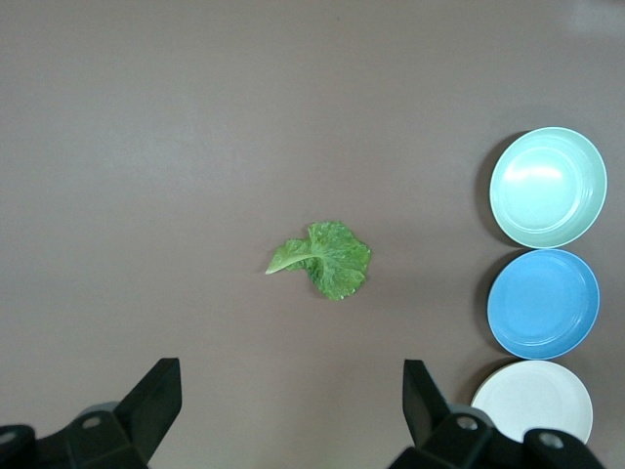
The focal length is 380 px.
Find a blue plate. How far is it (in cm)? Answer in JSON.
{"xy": [543, 298], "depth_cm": 66.1}
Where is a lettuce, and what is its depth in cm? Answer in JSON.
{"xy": [333, 256], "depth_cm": 62.5}
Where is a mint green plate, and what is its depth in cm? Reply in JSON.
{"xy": [550, 178], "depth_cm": 63.1}
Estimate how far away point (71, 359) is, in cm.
64.6
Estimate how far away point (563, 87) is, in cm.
62.0
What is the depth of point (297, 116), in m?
0.61
